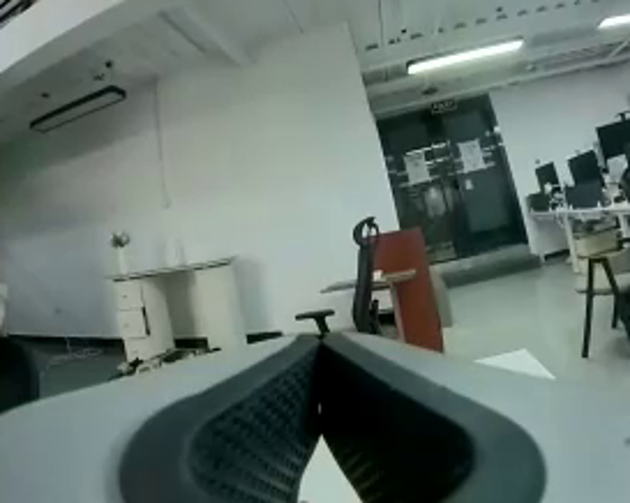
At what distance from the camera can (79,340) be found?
322.6 centimetres

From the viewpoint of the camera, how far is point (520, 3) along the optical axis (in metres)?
2.58

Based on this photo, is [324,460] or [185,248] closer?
[324,460]

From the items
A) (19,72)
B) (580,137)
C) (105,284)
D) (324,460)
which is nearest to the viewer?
(324,460)

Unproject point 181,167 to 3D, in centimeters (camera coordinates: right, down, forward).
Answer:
(-119.6, -71.6, 289.5)

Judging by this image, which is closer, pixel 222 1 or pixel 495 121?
pixel 222 1

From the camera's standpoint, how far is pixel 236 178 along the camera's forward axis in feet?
9.18

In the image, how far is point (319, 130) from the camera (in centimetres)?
264.9

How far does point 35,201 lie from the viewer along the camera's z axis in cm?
325.3

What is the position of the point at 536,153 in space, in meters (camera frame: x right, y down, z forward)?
(3.044, -1.209, 4.148)

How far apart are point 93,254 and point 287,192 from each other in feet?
6.83

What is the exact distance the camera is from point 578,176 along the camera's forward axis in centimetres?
304.5

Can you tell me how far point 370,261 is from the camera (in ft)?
6.03

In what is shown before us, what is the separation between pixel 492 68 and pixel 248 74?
131.16 inches

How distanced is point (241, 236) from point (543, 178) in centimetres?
378.9

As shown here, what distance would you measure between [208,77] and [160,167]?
37.37 inches

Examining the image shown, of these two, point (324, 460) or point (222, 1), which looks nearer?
point (324, 460)

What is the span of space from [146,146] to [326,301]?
2156mm

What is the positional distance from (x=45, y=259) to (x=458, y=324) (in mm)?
4245

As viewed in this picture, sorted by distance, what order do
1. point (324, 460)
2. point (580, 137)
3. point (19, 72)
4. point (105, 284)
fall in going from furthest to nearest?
point (580, 137), point (105, 284), point (19, 72), point (324, 460)

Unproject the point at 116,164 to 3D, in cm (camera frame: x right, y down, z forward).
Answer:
(-194.7, -77.4, 303.3)

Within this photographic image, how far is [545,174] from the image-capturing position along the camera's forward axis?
153.04 inches

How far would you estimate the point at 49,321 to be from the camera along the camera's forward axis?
3306 mm
